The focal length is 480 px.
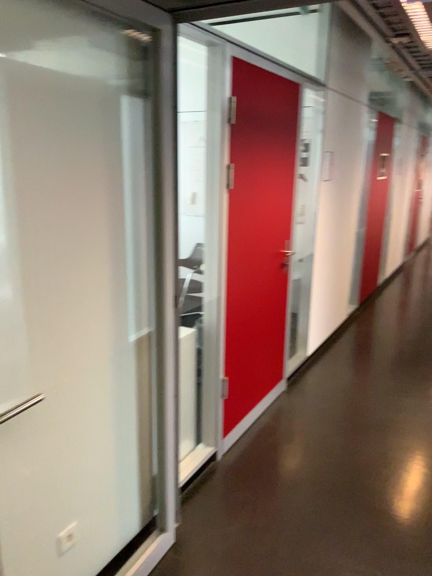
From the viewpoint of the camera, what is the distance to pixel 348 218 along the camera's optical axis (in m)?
4.55

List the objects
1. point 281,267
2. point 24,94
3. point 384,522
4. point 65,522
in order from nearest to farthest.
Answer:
1. point 24,94
2. point 65,522
3. point 384,522
4. point 281,267

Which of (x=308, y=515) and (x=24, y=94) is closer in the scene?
(x=24, y=94)

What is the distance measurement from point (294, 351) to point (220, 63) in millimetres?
2173

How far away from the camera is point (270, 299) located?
3.24m

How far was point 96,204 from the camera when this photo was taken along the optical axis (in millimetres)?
1610

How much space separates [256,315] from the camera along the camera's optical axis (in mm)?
2926

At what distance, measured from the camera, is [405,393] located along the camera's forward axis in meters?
3.45

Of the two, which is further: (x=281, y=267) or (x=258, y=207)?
(x=281, y=267)

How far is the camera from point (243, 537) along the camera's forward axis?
2.13m

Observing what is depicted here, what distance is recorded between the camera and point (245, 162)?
2.50 meters

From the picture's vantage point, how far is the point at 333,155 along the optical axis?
389cm

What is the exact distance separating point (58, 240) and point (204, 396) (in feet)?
4.46

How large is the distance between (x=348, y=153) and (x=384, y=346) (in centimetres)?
181

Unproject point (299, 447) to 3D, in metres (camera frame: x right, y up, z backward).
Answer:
(0.49, -0.98, -2.82)

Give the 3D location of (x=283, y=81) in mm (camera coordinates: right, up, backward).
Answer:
(395, 1158, -2771)

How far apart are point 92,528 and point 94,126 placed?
1.47 metres

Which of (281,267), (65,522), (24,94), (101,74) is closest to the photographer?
(24,94)

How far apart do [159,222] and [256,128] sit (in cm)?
97

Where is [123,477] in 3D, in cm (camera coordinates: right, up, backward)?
(-37, -79, -194)

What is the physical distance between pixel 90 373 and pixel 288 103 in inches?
82.9

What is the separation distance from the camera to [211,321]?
8.07ft

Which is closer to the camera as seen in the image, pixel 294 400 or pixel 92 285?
pixel 92 285
